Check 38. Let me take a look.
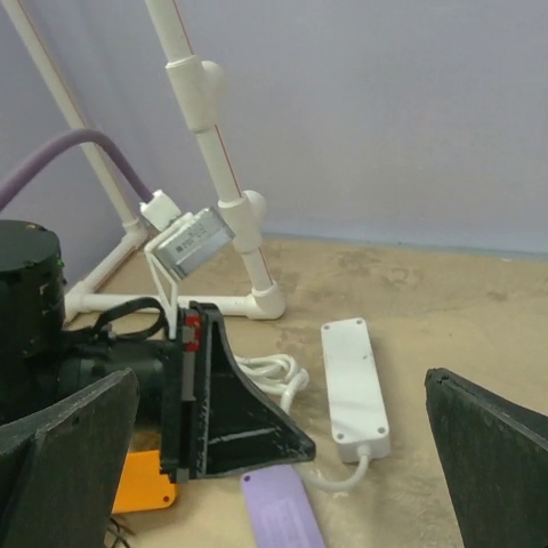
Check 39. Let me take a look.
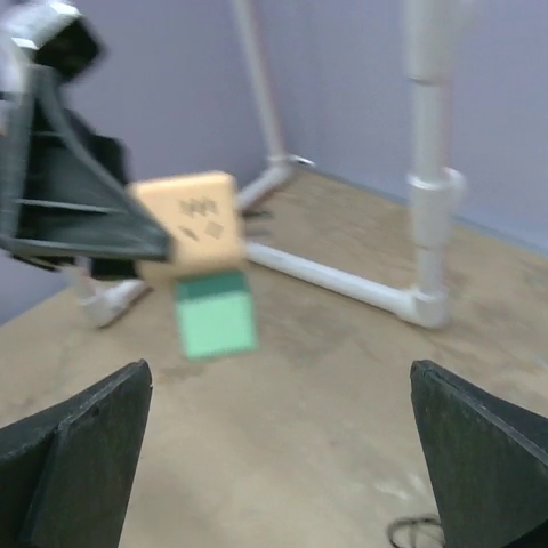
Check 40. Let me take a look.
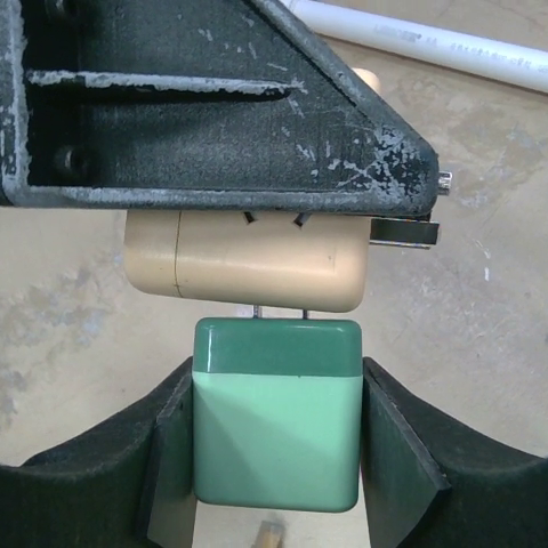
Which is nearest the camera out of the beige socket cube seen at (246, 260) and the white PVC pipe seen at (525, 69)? beige socket cube
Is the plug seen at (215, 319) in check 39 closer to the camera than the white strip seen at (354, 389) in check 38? yes
